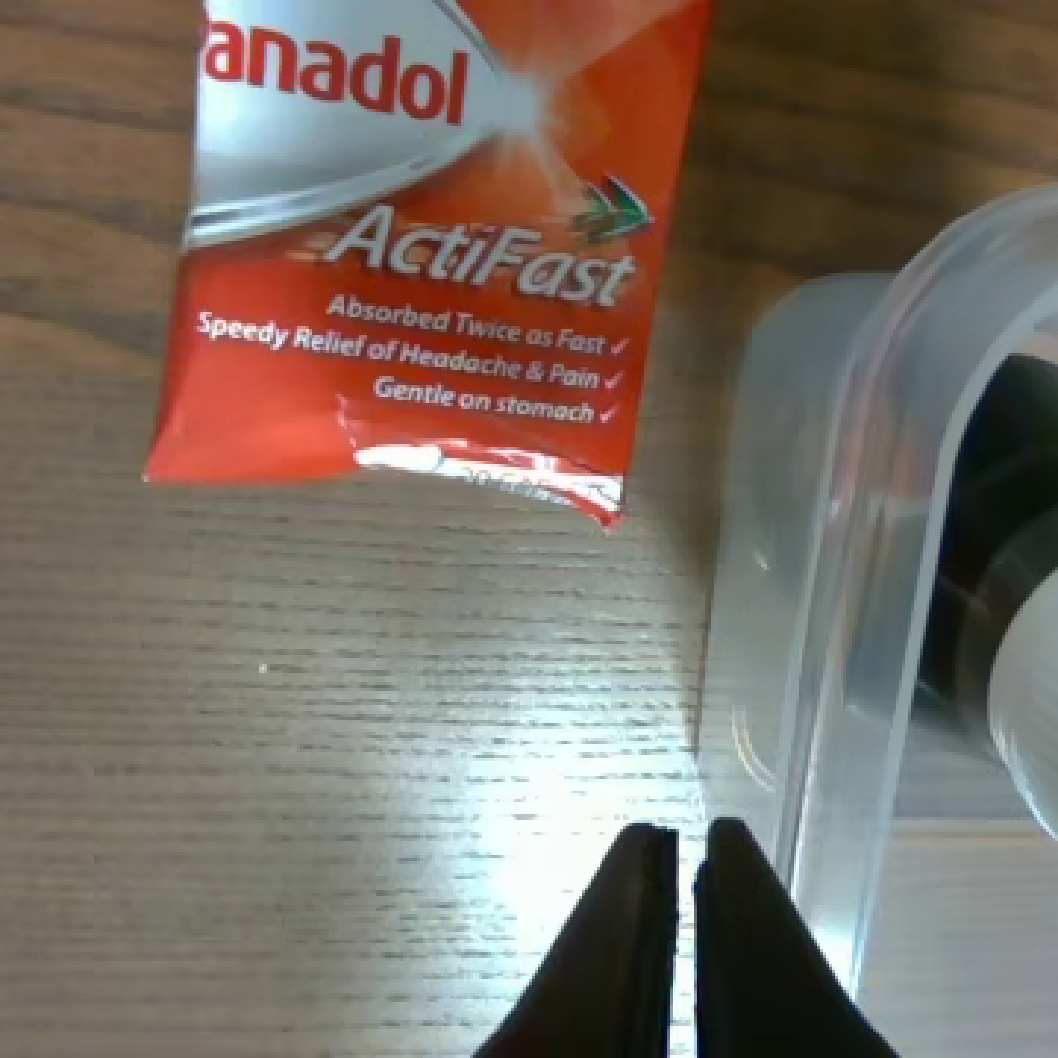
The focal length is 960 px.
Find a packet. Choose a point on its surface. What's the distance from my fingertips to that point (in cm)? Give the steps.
Where the fingertips would meet: at (654, 868), depth ≈ 9.5 cm
Packet: at (439, 136), depth ≈ 12.2 cm
Forward = object depth − fingertip depth = 12.2 − 9.5 = 2.7 cm
Right of the fingertips ≈ -2.8 cm
Down from the fingertips ≈ -8.4 cm
Straight-line distance = √(forward² + right² + down²) = √(2.7² + (-2.8)² + (-8.4)²) = 9.3 cm
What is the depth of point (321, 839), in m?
0.188
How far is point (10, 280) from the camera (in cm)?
15.2
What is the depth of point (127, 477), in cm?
16.3
